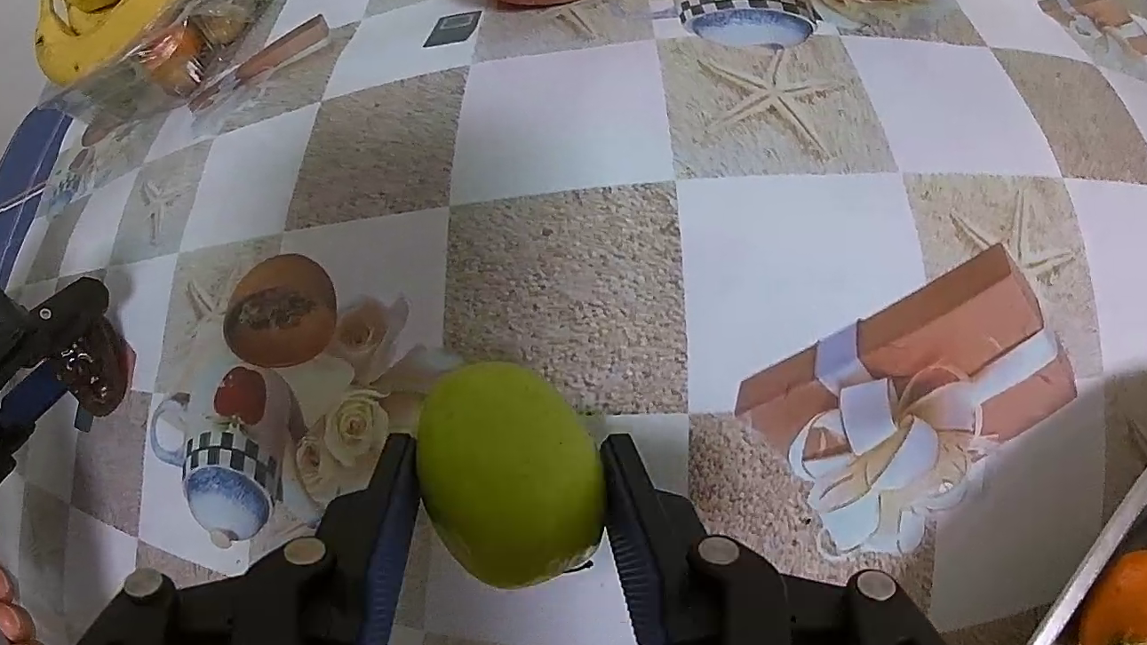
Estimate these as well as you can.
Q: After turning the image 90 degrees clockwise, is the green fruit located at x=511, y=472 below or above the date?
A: Below
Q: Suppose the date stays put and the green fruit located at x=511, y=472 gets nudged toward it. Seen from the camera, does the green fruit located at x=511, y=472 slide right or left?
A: Left
